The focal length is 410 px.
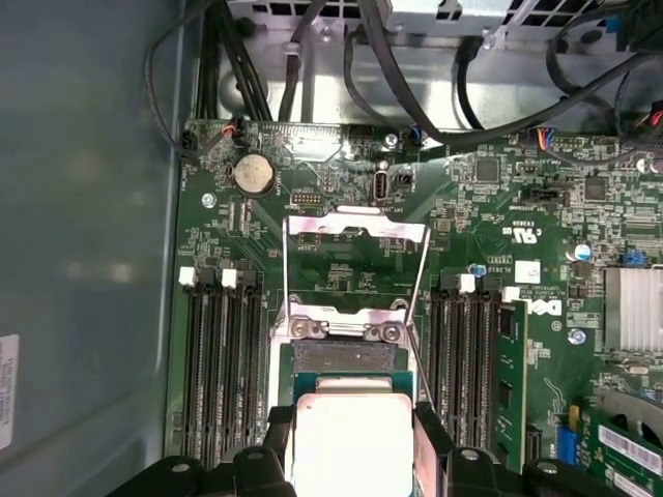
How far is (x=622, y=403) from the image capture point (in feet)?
0.572

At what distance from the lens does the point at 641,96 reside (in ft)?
0.737

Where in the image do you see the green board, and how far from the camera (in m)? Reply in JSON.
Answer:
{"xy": [342, 273], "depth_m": 0.214}

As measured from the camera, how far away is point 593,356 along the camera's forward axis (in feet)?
0.694

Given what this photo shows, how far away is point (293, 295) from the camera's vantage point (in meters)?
0.213

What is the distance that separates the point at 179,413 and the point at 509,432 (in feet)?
0.527

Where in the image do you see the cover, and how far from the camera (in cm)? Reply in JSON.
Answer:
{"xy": [352, 217], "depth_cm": 16.6}

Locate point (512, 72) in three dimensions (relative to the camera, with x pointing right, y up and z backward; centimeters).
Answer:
(10.5, 10.3, -23.4)

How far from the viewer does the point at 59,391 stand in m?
0.130

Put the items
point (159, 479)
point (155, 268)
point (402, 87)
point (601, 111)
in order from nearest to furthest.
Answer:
point (159, 479)
point (402, 87)
point (155, 268)
point (601, 111)

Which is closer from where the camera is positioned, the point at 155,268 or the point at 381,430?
the point at 381,430

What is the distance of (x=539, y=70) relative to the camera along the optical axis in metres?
0.234

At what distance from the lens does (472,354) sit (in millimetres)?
208

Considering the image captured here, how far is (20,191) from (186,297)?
0.110 meters

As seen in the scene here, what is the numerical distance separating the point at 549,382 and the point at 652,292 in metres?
0.069

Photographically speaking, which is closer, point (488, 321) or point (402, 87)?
point (402, 87)

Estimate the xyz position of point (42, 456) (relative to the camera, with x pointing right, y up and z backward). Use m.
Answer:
(-0.087, -0.062, -0.124)

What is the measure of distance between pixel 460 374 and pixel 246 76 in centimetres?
19.8

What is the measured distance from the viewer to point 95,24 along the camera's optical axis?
141 mm
